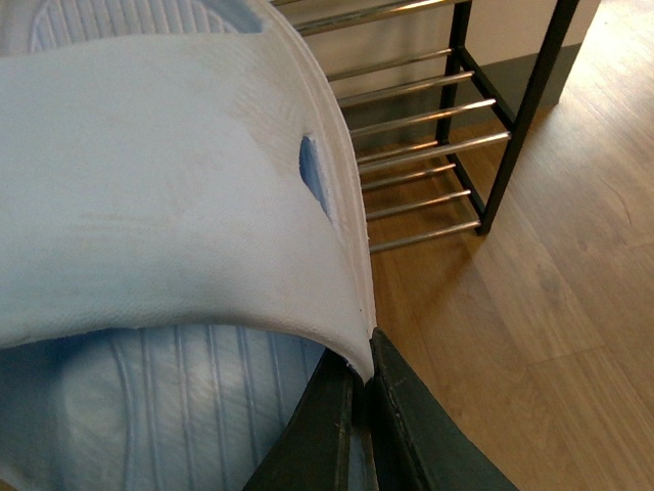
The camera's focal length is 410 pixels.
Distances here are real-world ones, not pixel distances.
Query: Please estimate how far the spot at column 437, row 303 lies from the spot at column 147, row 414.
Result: 54.1 cm
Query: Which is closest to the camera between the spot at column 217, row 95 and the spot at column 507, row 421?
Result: the spot at column 217, row 95
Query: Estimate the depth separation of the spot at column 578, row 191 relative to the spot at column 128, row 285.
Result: 61.7 cm
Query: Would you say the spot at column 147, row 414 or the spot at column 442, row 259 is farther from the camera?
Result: the spot at column 442, row 259
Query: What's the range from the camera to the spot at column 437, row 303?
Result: 60.9 cm
